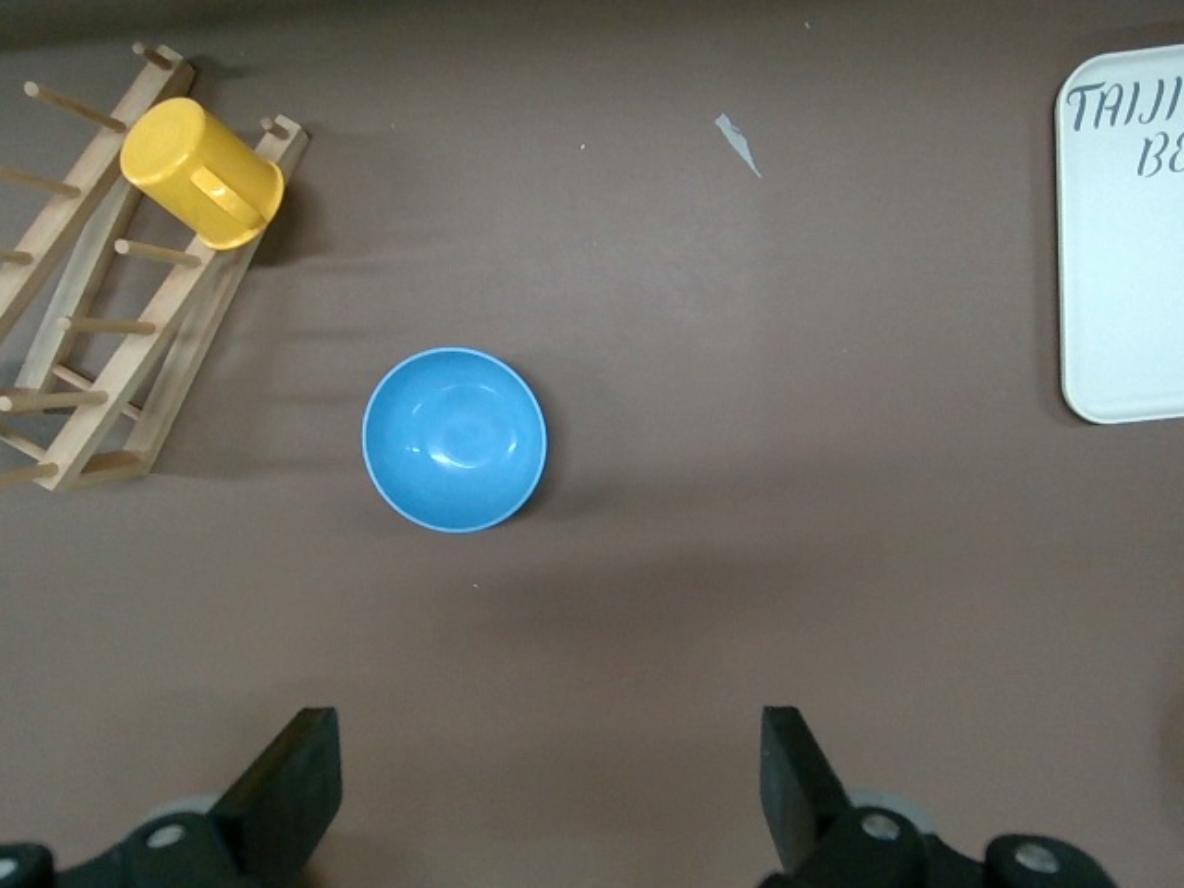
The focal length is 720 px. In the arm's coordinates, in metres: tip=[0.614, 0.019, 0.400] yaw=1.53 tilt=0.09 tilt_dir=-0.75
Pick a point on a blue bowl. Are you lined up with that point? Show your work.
Blue bowl: at (456, 437)
Where the gripper would land: (614, 451)
Gap right in the image ≈ -0.122 m
Gap up in the image ≈ 0.015 m
Image right, in the arm's axes = (cos(yaw), sin(yaw)) = (cos(1.53), sin(1.53)) = (0.041, 0.999)
Image up, in the arm's axes = (-sin(yaw), cos(yaw)) = (-0.999, 0.041)
Move = gap right × image right + gap up × image up = -0.122 × (0.041, 0.999) + 0.015 × (-0.999, 0.041) = (-0.020, -0.121) m
New position = tip + move = (0.614, 0.019) + (-0.020, -0.121) = (0.594, -0.102) m
Length of the move = √((-0.020)² + (-0.121)²) = 0.123 m
Lined up (within 0.02 m)? 0.123 ≥ 0.02, so no
